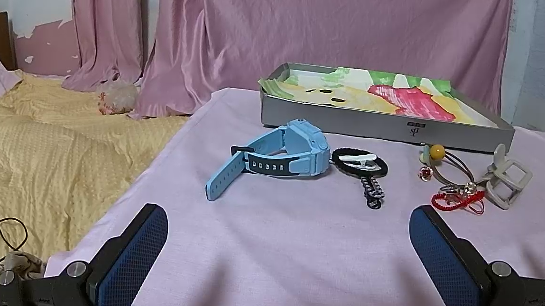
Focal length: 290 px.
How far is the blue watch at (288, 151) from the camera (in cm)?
23.6
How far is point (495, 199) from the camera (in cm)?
22.2
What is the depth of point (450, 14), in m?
1.037
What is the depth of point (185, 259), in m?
0.152
